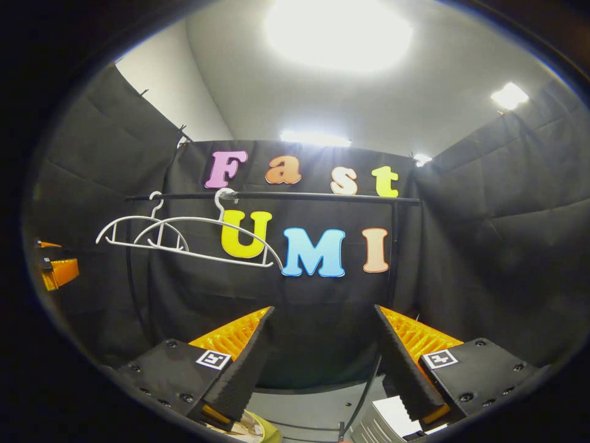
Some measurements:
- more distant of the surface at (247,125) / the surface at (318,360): the surface at (247,125)
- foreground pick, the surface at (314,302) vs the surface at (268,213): the surface at (314,302)
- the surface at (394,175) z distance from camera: 119.3 cm
